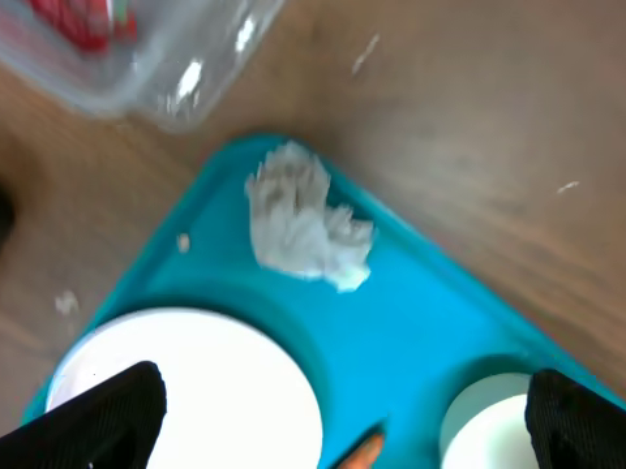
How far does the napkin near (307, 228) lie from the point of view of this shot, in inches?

9.8 inches

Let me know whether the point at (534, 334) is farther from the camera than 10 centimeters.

Yes

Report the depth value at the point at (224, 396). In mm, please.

308 millimeters

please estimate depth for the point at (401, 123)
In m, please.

0.269 meters

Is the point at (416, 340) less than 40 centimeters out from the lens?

Yes

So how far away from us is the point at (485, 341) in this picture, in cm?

29.7 centimeters

